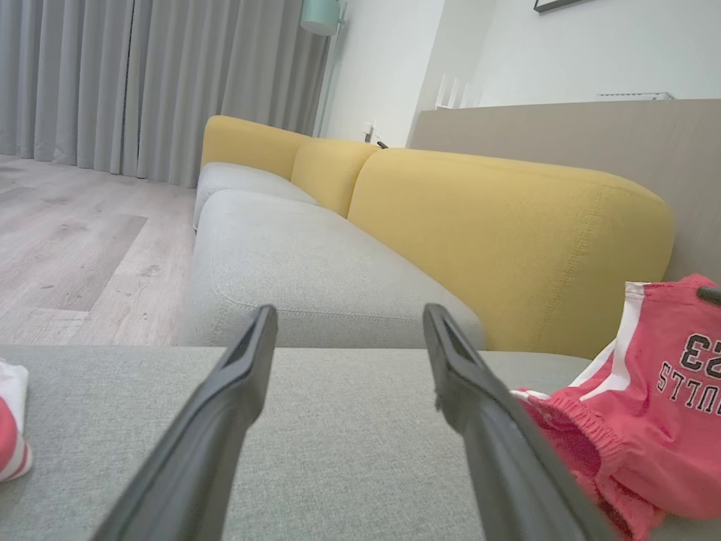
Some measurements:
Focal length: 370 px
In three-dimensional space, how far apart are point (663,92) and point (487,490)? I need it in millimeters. ~1485 mm.
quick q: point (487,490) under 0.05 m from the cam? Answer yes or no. No.
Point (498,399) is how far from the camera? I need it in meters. ~0.072 m.
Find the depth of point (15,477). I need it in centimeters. ~16.6 cm.
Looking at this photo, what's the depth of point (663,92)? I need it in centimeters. ~111.2 cm.
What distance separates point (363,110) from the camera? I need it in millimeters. ~2471 mm.
